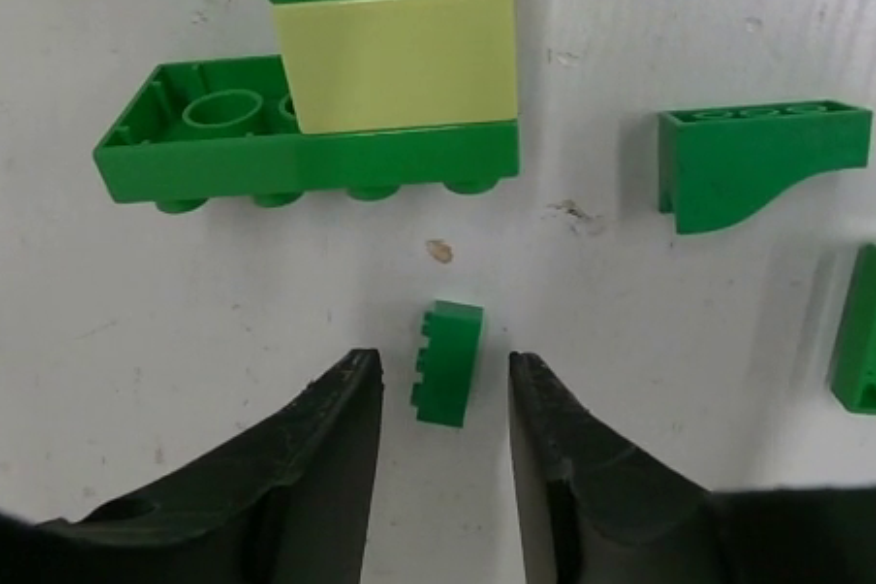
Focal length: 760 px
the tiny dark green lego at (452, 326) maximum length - 2.5cm.
